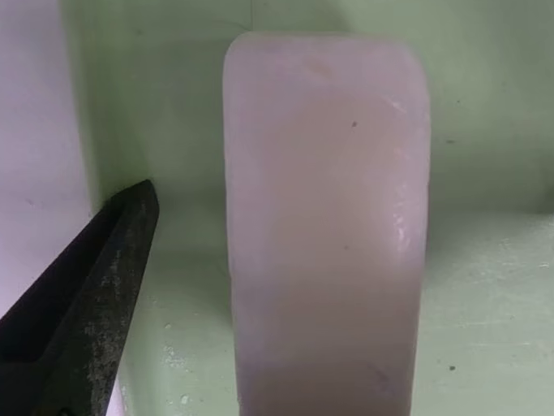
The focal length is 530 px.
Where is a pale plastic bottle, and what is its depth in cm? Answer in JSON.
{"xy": [328, 117], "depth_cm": 6.9}
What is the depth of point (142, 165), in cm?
12.8
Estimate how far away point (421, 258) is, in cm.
7.7
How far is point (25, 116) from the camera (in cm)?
12.4
